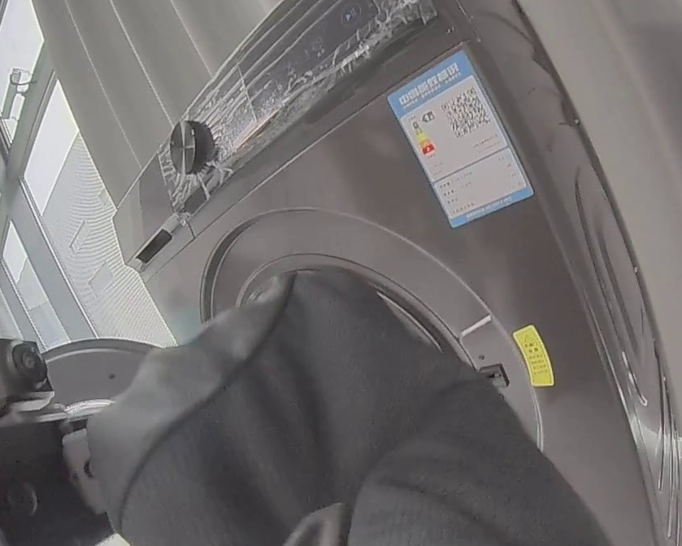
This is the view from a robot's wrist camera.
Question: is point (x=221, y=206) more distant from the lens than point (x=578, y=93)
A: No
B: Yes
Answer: A

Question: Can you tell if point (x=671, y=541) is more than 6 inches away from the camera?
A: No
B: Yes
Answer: B

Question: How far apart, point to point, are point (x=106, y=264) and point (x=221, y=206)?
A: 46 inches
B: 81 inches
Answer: B

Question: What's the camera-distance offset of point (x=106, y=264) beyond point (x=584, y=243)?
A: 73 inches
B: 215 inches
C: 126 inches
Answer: A

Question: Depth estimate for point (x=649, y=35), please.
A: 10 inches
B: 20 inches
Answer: B

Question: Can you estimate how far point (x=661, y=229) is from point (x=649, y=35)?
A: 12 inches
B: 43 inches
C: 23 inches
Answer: A

